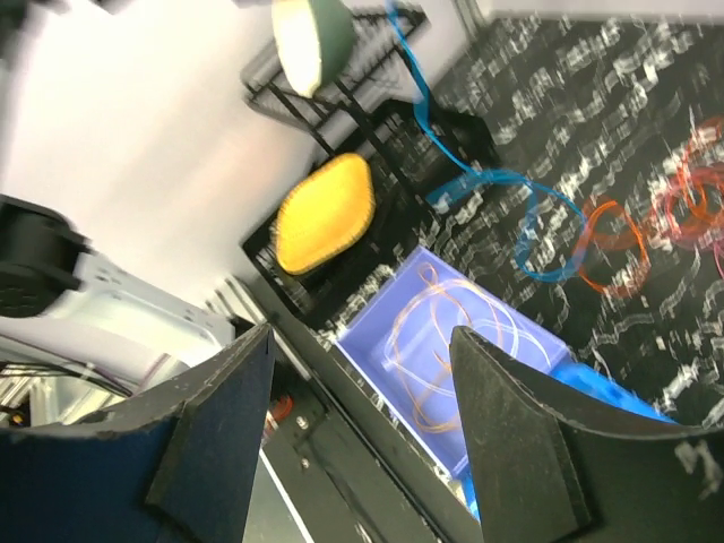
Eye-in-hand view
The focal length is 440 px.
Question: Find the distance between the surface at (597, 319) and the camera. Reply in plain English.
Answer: Around 0.482m.

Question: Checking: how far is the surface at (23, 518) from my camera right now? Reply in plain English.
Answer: About 0.045m from the camera.

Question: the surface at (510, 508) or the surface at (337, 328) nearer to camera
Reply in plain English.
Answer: The surface at (510, 508).

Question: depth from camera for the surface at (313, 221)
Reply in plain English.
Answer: I'd say 0.766m.

